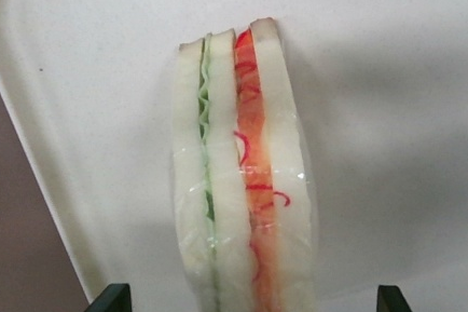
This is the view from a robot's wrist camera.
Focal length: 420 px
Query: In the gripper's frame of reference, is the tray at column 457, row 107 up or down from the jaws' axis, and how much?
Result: 7 centimetres up
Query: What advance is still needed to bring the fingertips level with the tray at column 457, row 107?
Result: 5 centimetres
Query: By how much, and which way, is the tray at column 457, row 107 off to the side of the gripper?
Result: 9 centimetres to the right
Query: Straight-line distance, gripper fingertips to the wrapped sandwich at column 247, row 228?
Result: 4 centimetres
